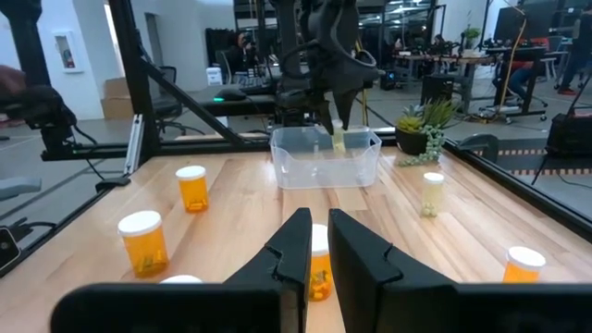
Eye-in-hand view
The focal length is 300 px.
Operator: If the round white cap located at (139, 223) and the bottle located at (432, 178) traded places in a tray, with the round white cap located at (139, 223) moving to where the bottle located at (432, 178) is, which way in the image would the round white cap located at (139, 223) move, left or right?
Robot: right
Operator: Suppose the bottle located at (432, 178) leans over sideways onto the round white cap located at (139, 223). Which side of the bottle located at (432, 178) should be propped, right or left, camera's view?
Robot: left
